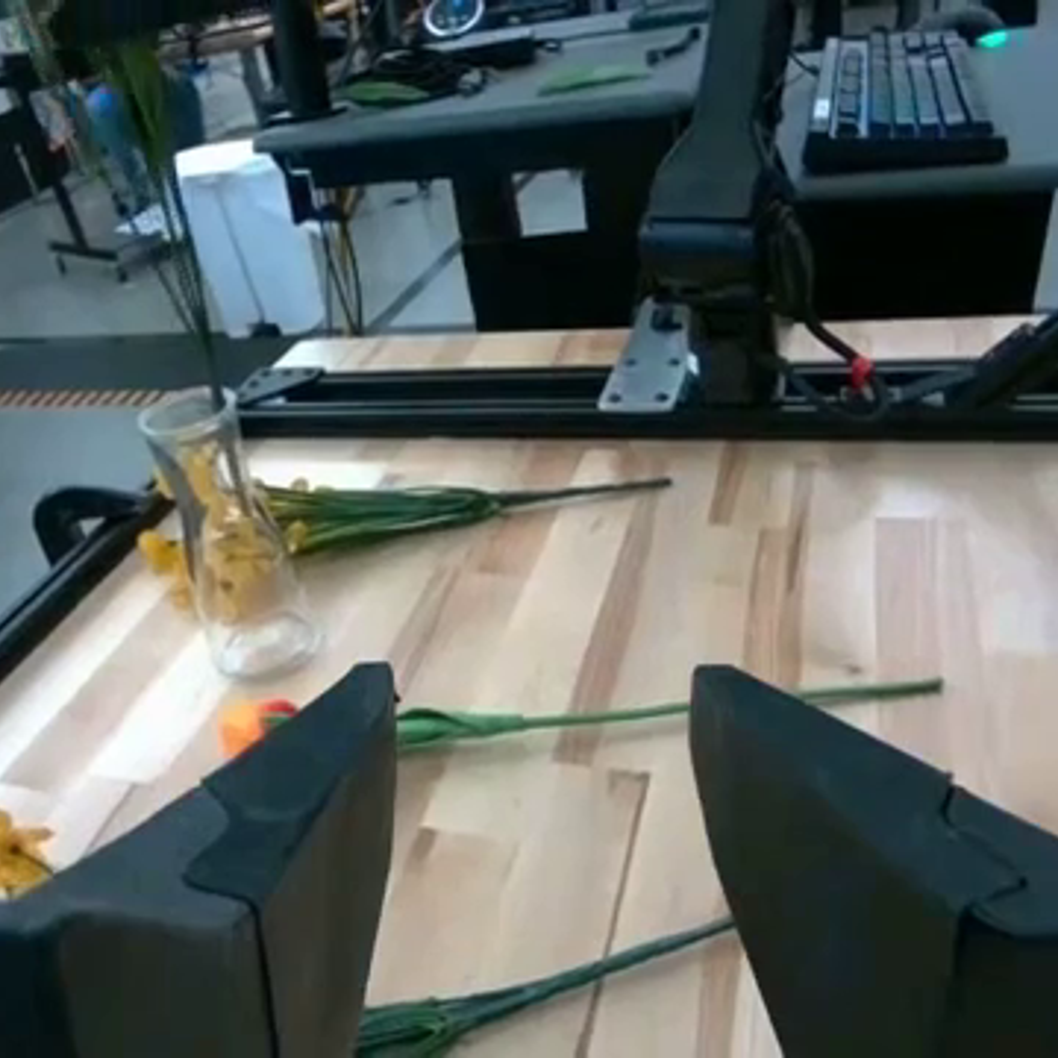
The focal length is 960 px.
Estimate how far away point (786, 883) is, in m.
0.083
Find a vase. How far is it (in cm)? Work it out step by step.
Position in the image: (248, 589)
Edge pixels: (174, 394), (276, 672)
Span in the image = √((276 − 174)² + (672 − 394)²) = 296 px
Real span ≈ 15.1 cm
Depth = focal length × real span / span in the image = 960 × 15.1 / 296 = 49.0 cm
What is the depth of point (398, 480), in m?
0.636
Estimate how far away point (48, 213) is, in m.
5.253
